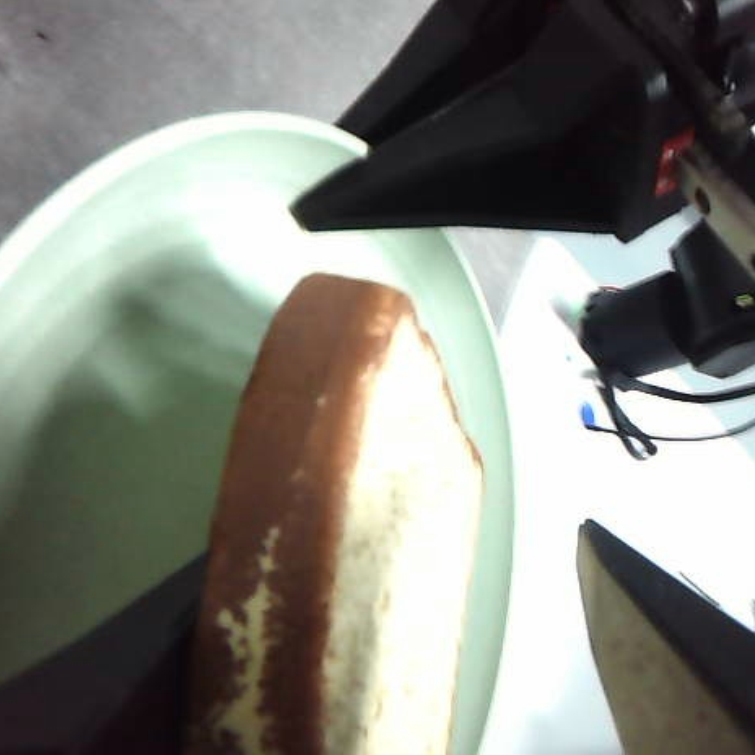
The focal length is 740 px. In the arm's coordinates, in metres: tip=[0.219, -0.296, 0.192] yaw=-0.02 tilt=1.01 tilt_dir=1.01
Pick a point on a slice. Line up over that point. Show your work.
Slice: pixel (392, 560)
Where the gripper would land: (426, 542)
Error right in the image ≈ -0.020 m
Error up in the image ≈ -0.008 m
Image right, in the arm's axes = (cos(yaw), sin(yaw)) = (cos(-0.02), sin(-0.02)) = (1.000, -0.020)
Image up, in the arm's axes = (-sin(yaw), cos(yaw)) = (0.020, 1.000)
Move = error right × image right + error up × image up = -0.020 × (1.000, -0.020) + (-0.008) × (0.020, 1.000) = (-0.020, -0.008) m
Goal = tip + move = (0.219, -0.296) + (-0.020, -0.008) = (0.199, -0.304) m
Length of the move = √((-0.020)² + (-0.008)²) = 0.022 m
Lined up before the move (within 0.02 m)? 0.022 ≥ 0.02, so no
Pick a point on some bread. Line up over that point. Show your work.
Bread: pixel (342, 526)
Where the gripper would land: (426, 542)
Error right in the image ≈ -0.033 m
Error up in the image ≈ -0.007 m, after correcting for the viewing angle (in raw pixels, the point is above the landing spot)
Image right, in the arm's axes = (cos(yaw), sin(yaw)) = (cos(-0.02), sin(-0.02)) = (1.000, -0.020)
Image up, in the arm's axes = (-sin(yaw), cos(yaw)) = (0.020, 1.000)
Move = error right × image right + error up × image up = -0.033 × (1.000, -0.020) + (-0.007) × (0.020, 1.000) = (-0.033, -0.006) m
Goal = tip + move = (0.219, -0.296) + (-0.033, -0.006) = (0.186, -0.302) m
Length of the move = √((-0.033)² + (-0.006)²) = 0.034 m
Lined up before the move (within 0.02 m)? 0.034 ≥ 0.02, so no
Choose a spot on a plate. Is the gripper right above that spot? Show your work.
Plate: pixel (82, 381)
Where the gripper would land: (426, 542)
Error right in the image ≈ -0.049 m
Error up in the image ≈ 0.031 m
Image right, in the arm's axes = (cos(yaw), sin(yaw)) = (cos(-0.02), sin(-0.02)) = (1.000, -0.020)
Image up, in the arm's axes = (-sin(yaw), cos(yaw)) = (0.020, 1.000)
Move = error right × image right + error up × image up = -0.049 × (1.000, -0.020) + 0.031 × (0.020, 1.000) = (-0.048, 0.032) m
Goal = tip + move = (0.219, -0.296) + (-0.048, 0.032) = (0.171, -0.264) m
Length of the move = √((-0.048)² + 0.032²) = 0.058 m
Lined up (within 0.02 m)? 0.058 ≥ 0.02, so no
